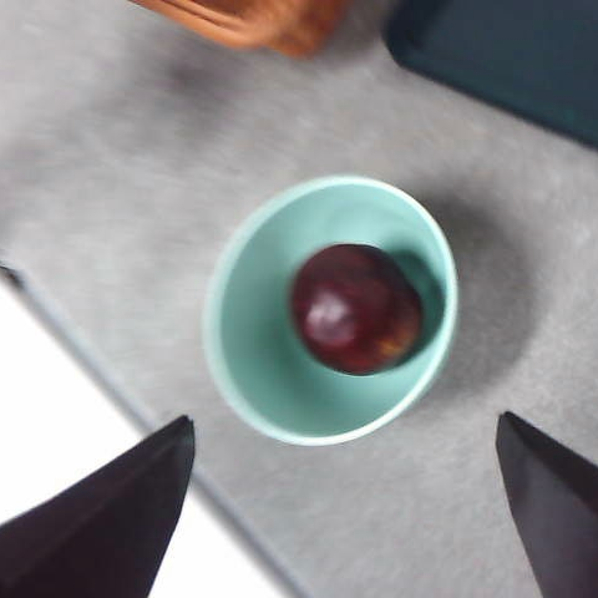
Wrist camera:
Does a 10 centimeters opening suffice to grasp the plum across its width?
Yes
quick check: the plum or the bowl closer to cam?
The plum
